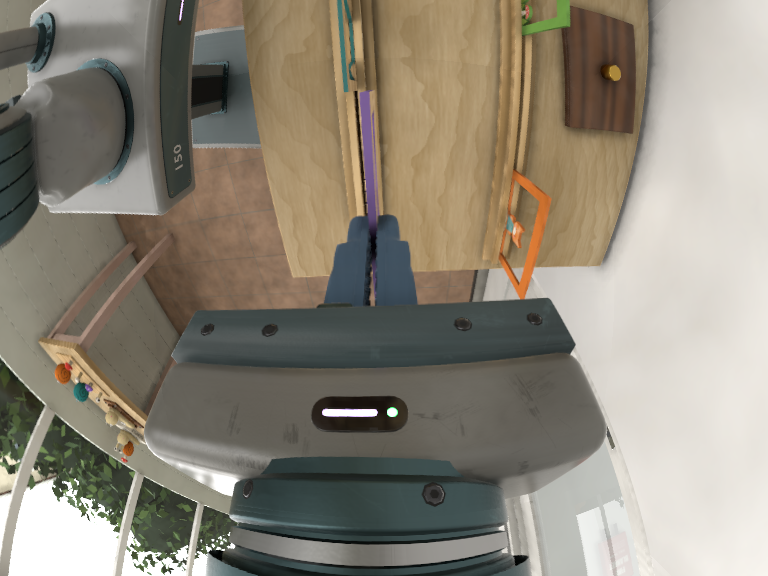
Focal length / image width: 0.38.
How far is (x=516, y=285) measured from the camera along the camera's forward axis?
1.262 ft

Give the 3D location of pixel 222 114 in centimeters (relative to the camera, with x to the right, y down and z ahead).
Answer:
(-53.3, -57.2, 74.7)

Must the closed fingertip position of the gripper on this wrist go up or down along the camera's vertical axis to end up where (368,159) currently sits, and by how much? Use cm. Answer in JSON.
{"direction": "up", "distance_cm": 2.5}

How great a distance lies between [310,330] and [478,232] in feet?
1.370

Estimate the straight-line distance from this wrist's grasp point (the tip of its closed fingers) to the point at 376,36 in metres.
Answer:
0.292

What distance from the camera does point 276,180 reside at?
384mm

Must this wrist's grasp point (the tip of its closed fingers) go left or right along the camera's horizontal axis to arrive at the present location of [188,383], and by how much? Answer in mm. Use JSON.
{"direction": "left", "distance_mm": 43}

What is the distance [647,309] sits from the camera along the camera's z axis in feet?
1.178

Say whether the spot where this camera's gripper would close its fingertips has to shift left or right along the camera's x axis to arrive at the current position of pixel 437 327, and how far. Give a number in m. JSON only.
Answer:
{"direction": "right", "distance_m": 0.019}

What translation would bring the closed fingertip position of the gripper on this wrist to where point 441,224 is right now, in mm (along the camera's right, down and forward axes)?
(93, -65, 273)

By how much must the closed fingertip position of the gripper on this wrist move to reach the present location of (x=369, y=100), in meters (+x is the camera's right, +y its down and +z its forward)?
(-0.001, -0.046, -0.057)

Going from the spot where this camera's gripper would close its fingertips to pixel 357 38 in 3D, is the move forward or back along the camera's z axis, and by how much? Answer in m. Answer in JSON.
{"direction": "forward", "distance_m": 0.091}

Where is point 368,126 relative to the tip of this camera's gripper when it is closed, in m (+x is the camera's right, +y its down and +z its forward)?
(-0.001, -0.037, -0.049)

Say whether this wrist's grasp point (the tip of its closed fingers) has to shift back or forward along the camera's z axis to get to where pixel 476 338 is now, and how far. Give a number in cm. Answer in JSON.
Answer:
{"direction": "back", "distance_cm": 9.2}

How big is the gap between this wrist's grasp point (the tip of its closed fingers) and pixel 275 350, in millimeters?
106

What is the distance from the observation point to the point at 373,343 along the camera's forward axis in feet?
0.227

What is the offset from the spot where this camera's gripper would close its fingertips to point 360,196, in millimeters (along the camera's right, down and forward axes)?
(-27, -93, 224)

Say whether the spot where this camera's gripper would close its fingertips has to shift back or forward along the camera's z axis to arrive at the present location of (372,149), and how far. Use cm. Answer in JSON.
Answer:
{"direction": "back", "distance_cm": 4.3}

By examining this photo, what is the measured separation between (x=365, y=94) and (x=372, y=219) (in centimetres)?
6.0
